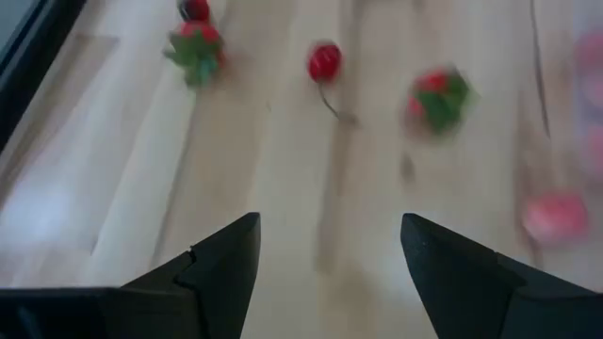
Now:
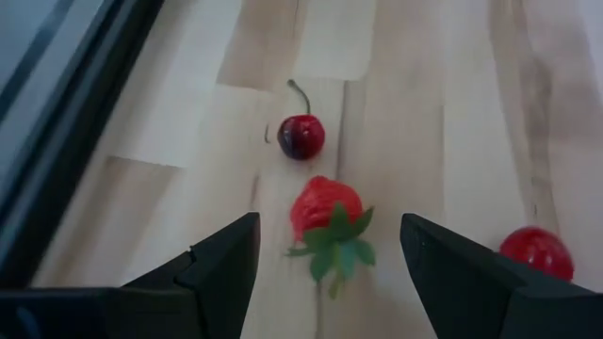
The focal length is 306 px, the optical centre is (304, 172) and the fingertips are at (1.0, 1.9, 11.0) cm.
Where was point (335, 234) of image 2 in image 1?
[197, 49]
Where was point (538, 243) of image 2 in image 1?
[323, 53]
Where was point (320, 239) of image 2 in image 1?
[186, 48]
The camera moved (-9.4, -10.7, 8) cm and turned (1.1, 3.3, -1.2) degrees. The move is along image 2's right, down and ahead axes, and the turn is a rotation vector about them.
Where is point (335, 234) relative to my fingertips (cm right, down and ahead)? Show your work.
Match in image 1: (197, 49)
Lens distortion: small
Without the rotation = (197, 49) rotated by (-1.1, -3.3, 1.2) degrees = (180, 51)
Parallax in y = 51 - 234 = -183 px
Pixels from centre = 51 - 172 = -121 px
Depth = (focal length * move down - pixels from centre * move ahead) / parallax = (306 * (-10.7) - (-121) * 8) / (-183) = (-3274.2 - (-968)) / (-183) = -2306.2 / (-183) = 12.6 cm
Right of the camera = (x - centre x) * depth / focal length = (335 - 304) * 12.6 / 306 = 1.3 cm
Down from the camera = (y - centre y) * depth / focal length = (234 - 172) * 12.6 / 306 = 2.6 cm
From the fingertips = (right, down, depth) - fingertips = (1.3, 2.6, 12.6) - (1.0, 1.9, 11.0) = (0.3, 0.7, 1.6) cm
Between the fingers? maybe
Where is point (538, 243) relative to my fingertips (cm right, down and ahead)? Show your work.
Match in image 1: (323, 53)
Lens distortion: small
Without the rotation = (323, 53) rotated by (-1.1, -3.3, 1.2) degrees = (308, 60)
Parallax in x = 308 - 538 = -230 px
Pixels from centre = 308 - 304 = 4 px
Depth = (focal length * move right - pixels from centre * move ahead) / parallax = (306 * (-9.4) - 4 * 8) / (-230) = (-2876.4 - 32) / (-230) = -2908.4 / (-230) = 12.6 cm
Right of the camera: about 9.8 cm
Down from the camera: about 3.0 cm
From the fingertips = (right, down, depth) - fingertips = (9.8, 3.0, 12.6) - (1.0, 1.9, 11.0) = (8.8, 1.1, 1.6) cm
Between the fingers? no
